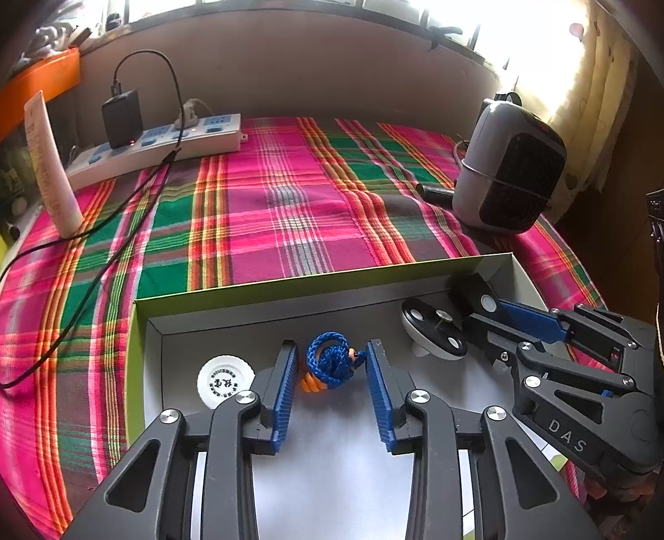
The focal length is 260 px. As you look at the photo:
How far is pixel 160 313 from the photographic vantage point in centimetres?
10.3

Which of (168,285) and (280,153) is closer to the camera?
(168,285)

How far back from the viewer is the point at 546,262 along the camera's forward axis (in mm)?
229

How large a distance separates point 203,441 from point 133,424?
36mm

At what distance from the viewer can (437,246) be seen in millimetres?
200

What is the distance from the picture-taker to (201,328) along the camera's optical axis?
0.395 feet

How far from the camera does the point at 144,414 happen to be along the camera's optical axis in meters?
0.074

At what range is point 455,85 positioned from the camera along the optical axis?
1.345ft

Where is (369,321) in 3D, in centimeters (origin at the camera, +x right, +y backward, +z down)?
(2.2, -14.4, 2.9)

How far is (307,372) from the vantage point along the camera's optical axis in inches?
4.42

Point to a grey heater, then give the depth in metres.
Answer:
(509, 173), 0.170 metres

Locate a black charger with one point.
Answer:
[122,119]

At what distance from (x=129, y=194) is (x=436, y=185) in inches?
13.18

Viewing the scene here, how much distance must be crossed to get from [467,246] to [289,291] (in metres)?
0.170

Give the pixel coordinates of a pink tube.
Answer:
(49, 164)

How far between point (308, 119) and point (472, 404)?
402 millimetres

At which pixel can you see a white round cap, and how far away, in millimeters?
(225, 381), 94 millimeters

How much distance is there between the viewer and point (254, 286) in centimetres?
11.0

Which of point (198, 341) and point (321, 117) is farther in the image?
point (321, 117)

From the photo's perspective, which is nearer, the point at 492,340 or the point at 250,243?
the point at 492,340

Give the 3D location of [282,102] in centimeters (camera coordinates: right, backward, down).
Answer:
(-8.7, -38.2, -29.9)
